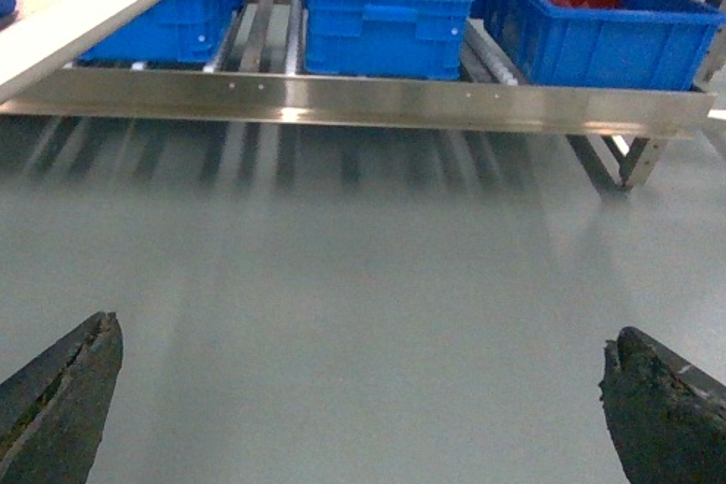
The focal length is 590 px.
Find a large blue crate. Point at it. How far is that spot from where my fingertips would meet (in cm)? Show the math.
Where the fingertips would meet: at (357, 345), depth ≈ 10.1 cm
Large blue crate: at (653, 43), depth ≈ 114.8 cm
Forward = object depth - fingertip depth = 114.8 - 10.1 = 104.7 cm
Right of the fingertips ≈ 67.4 cm
Down from the fingertips ≈ -35.2 cm
Total distance = √(forward² + right² + down²) = √(104.7² + 67.4² + (-35.2)²) = 129.4 cm
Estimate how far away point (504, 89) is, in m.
1.15
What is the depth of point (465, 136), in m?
1.60
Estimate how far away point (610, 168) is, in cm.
151.5
